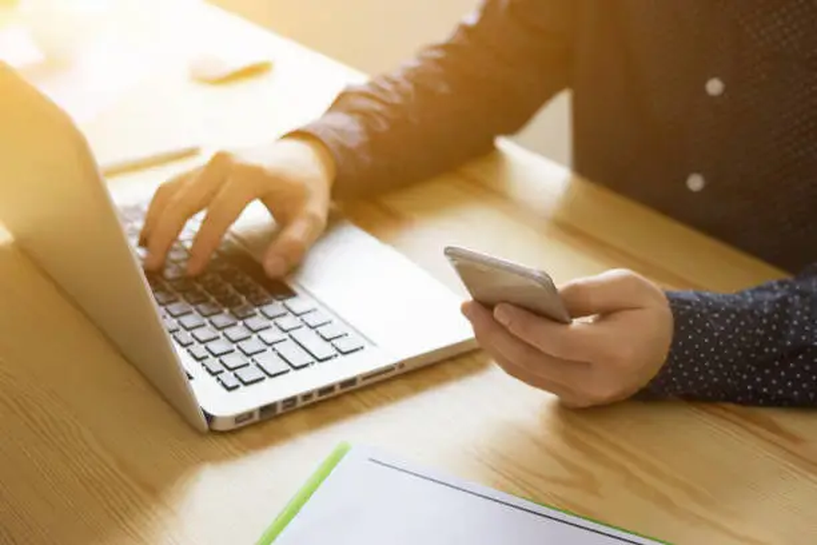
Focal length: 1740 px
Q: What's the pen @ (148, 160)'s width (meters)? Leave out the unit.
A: 0.01
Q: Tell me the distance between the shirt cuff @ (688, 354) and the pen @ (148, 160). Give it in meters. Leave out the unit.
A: 0.62
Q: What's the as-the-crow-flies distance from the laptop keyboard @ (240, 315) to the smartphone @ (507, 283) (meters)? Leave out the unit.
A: 0.24
